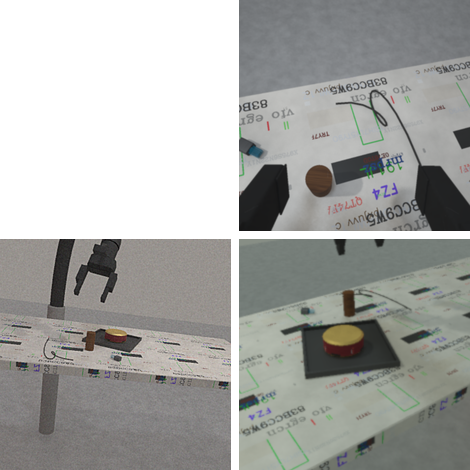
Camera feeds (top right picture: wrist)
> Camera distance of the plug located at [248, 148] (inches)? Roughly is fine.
about 11 inches
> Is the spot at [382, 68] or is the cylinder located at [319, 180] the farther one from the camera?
the spot at [382, 68]
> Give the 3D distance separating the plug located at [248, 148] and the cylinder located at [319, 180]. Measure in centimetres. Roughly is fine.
about 12 centimetres
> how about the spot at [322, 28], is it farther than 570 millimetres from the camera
yep
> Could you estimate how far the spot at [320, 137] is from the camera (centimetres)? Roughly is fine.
about 32 centimetres
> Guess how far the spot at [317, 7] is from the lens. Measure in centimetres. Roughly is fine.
about 149 centimetres
